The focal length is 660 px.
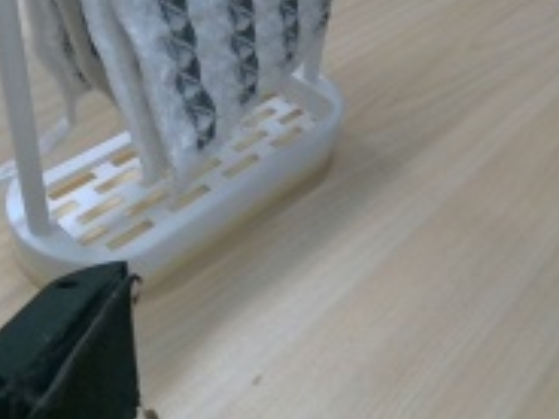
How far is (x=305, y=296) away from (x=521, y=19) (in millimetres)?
306

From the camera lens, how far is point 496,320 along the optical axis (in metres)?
0.272

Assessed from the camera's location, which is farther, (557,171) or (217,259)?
(557,171)

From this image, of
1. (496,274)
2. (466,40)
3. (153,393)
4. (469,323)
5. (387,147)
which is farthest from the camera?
(466,40)

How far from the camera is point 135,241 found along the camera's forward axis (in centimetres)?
24.3

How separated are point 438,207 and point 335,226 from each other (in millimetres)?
56

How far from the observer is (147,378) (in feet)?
0.762

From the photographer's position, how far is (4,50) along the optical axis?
182mm

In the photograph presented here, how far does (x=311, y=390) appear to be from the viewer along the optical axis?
0.778 ft

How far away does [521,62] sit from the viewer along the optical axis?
0.424 meters

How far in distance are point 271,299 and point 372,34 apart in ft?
0.731

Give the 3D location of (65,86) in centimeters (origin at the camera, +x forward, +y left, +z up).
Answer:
(22.4, 7.0, 4.0)

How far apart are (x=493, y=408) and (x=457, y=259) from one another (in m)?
0.074

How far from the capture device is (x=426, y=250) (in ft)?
0.967

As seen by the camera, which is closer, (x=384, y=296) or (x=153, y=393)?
(x=153, y=393)

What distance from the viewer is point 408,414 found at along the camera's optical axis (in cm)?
23.5

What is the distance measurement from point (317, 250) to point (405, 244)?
0.042 m

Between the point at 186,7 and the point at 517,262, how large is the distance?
0.192m

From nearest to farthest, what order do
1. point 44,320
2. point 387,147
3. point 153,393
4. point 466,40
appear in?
point 44,320
point 153,393
point 387,147
point 466,40

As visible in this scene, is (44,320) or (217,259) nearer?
(44,320)

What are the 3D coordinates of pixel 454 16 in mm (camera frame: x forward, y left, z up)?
(454, -120, 131)

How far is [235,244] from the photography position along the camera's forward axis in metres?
0.282

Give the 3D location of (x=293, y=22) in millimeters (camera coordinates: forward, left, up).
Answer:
(252, -6, 70)
